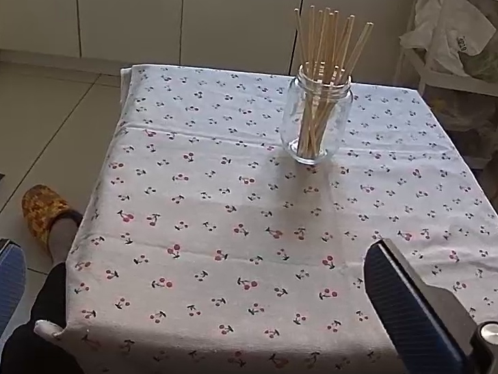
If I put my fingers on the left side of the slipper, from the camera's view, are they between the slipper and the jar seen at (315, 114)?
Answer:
No
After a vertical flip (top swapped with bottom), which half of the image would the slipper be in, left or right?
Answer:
Left
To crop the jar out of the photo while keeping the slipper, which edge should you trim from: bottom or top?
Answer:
Top
